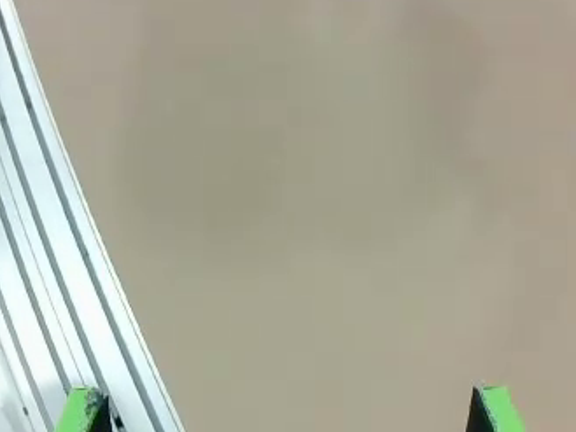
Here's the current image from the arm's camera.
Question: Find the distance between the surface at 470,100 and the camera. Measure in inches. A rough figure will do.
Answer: 16 inches

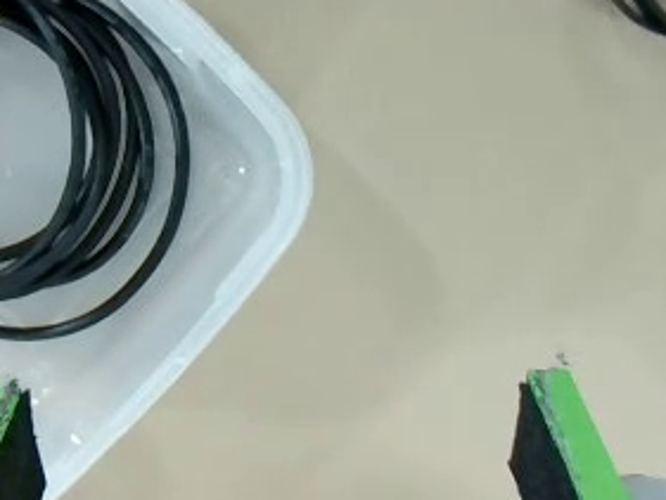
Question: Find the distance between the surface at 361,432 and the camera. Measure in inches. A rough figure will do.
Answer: 16 inches

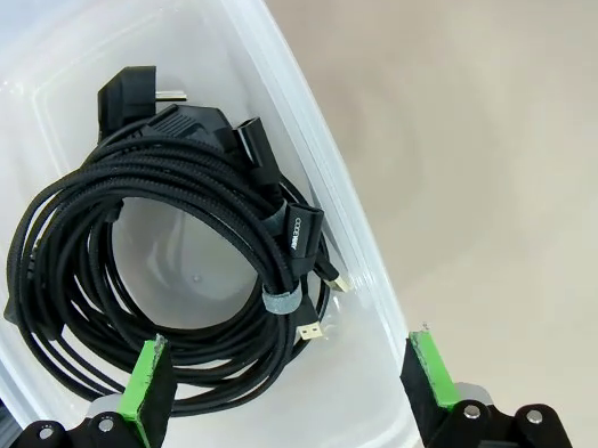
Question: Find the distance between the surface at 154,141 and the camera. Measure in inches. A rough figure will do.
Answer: 7 inches

